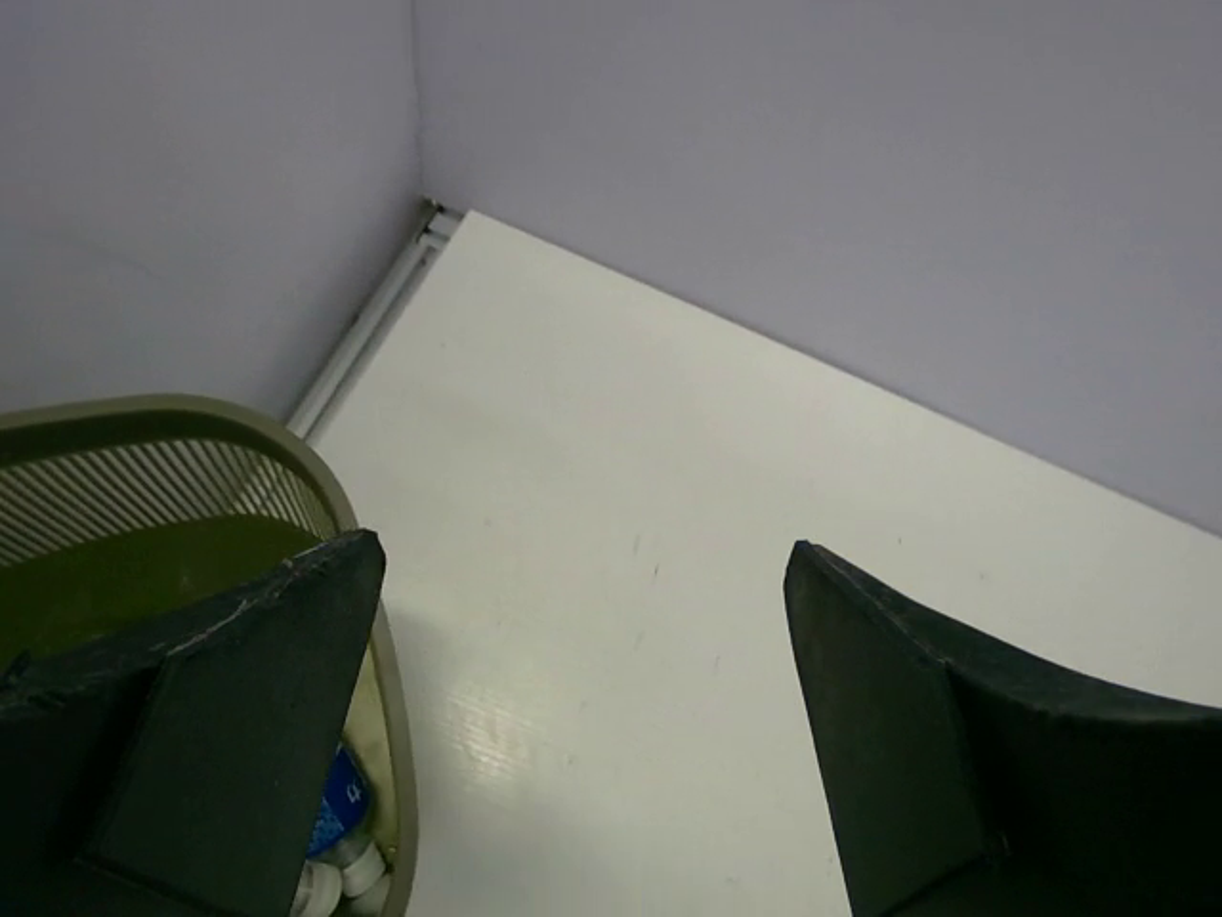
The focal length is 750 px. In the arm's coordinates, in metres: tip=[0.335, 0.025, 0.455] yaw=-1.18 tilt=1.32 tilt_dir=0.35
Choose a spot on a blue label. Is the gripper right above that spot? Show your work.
Blue label: pixel (346, 793)
Spot straight below the gripper: (492, 739)
Gap right in the image ≈ -0.090 m
Gap up in the image ≈ -0.038 m
Image right, in the arm's axes = (cos(yaw), sin(yaw)) = (cos(-1.18), sin(-1.18)) = (0.381, -0.925)
Image up, in the arm's axes = (-sin(yaw), cos(yaw)) = (0.925, 0.381)
Move = gap right × image right + gap up × image up = -0.090 × (0.381, -0.925) + (-0.038) × (0.925, 0.381) = (-0.069, 0.069) m
Goal = tip + move = (0.335, 0.025) + (-0.069, 0.069) = (0.266, 0.094) m
Length of the move = √((-0.069)² + 0.069²) = 0.098 m
Lined up (within 0.02 m)? 0.098 ≥ 0.02, so no
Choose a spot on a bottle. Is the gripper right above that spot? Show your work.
Bottle: pixel (340, 841)
Spot straight below the gripper: (492, 739)
Gap right in the image ≈ -0.090 m
Gap up in the image ≈ -0.066 m
Image right, in the arm's axes = (cos(yaw), sin(yaw)) = (cos(-1.18), sin(-1.18)) = (0.381, -0.925)
Image up, in the arm's axes = (-sin(yaw), cos(yaw)) = (0.925, 0.381)
Move = gap right × image right + gap up × image up = -0.090 × (0.381, -0.925) + (-0.066) × (0.925, 0.381) = (-0.095, 0.058) m
Goal = tip + move = (0.335, 0.025) + (-0.095, 0.058) = (0.240, 0.083) m
Length of the move = √((-0.095)² + 0.058²) = 0.111 m
Lined up (within 0.02 m)? 0.111 ≥ 0.02, so no
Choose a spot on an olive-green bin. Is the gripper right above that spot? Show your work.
Olive-green bin: pixel (142, 505)
Spot straight below the gripper: (492, 739)
Gap right in the image ≈ -0.182 m
Gap up in the image ≈ 0.084 m
Image right, in the arm's axes = (cos(yaw), sin(yaw)) = (cos(-1.18), sin(-1.18)) = (0.381, -0.925)
Image up, in the arm's axes = (-sin(yaw), cos(yaw)) = (0.925, 0.381)
Move = gap right × image right + gap up × image up = -0.182 × (0.381, -0.925) + 0.084 × (0.925, 0.381) = (0.008, 0.200) m
Goal = tip + move = (0.335, 0.025) + (0.008, 0.200) = (0.343, 0.225) m
Length of the move = √(0.008² + 0.200²) = 0.200 m
Lined up (within 0.02 m)? 0.200 ≥ 0.02, so no
